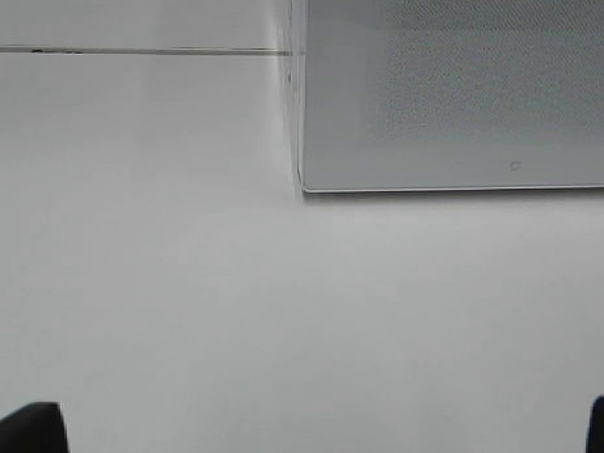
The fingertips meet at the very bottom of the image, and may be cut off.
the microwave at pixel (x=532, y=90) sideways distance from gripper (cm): 15 to the right
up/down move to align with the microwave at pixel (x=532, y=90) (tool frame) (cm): 3 up
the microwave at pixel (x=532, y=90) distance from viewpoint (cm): 47
